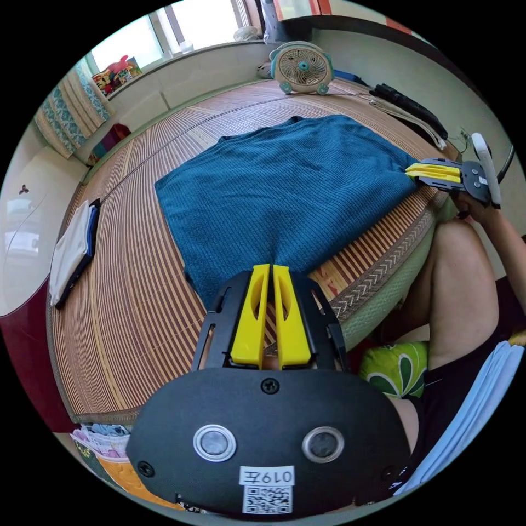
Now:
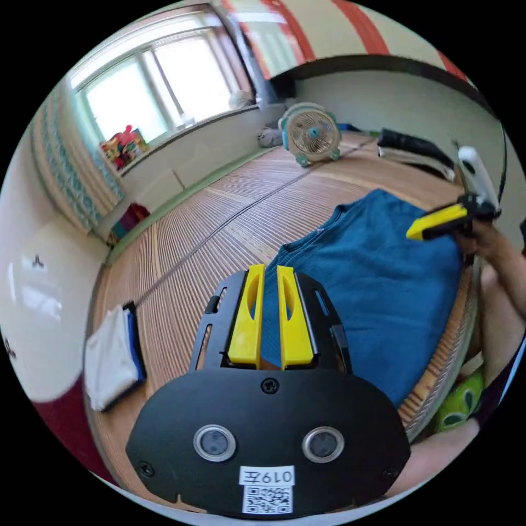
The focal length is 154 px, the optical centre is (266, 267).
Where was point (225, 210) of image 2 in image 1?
[195, 120]
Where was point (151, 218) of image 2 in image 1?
[131, 136]
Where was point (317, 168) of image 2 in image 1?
[298, 96]
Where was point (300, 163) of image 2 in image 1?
[284, 91]
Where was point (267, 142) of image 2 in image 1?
[266, 74]
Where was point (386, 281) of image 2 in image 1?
[303, 164]
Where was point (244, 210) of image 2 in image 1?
[210, 118]
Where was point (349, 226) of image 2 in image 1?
[290, 128]
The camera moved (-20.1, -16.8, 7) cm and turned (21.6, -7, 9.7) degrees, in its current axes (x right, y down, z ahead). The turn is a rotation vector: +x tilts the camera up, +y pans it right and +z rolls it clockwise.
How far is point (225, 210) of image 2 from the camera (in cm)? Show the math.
Match in image 1: (195, 120)
Lens distortion: too large to triangulate
Estimated depth ≈ 80.8 cm
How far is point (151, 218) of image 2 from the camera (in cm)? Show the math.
Match in image 1: (131, 136)
Lens distortion: too large to triangulate
Estimated depth ≈ 134.5 cm
